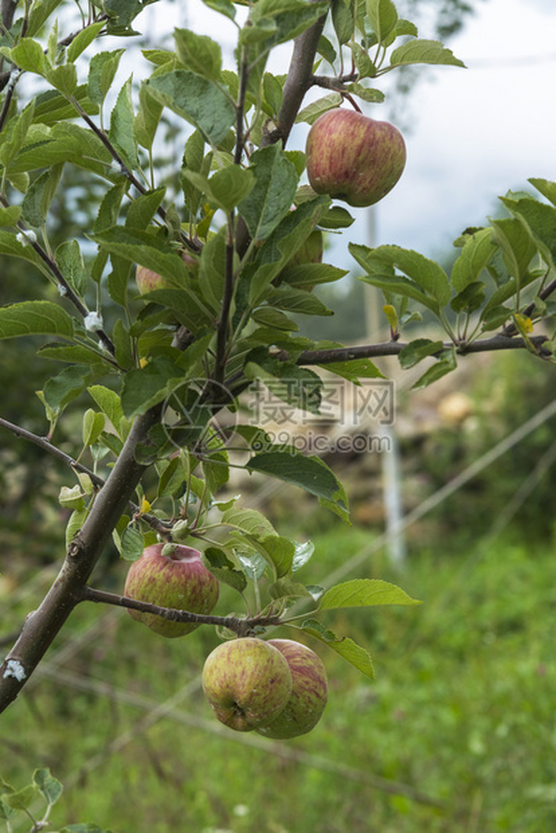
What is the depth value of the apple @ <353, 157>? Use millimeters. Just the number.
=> 936
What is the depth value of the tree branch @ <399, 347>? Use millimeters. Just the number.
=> 916
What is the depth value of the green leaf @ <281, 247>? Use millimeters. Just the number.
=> 829
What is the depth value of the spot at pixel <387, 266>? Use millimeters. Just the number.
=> 905
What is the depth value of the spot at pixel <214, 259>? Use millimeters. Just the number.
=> 822
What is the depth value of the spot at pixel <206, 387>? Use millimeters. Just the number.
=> 894
